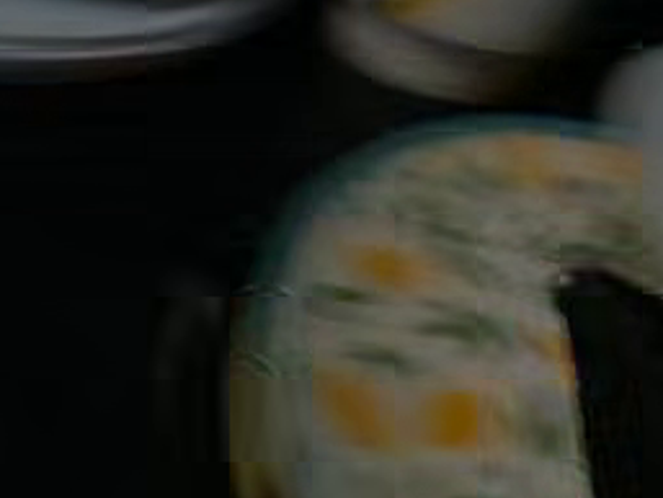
What's the depth of the plate @ (416, 458) in this frame?
1: 1065 mm
2: 568 mm
3: 303 mm
4: 161 mm
Answer: 4
Depth estimate for pixel (506, 318), please.
1: 193 mm
2: 341 mm
Answer: 1
Tell me if pixel (303, 287) is nearer to the camera than 400 mm.
1: Yes
2: No
Answer: 1
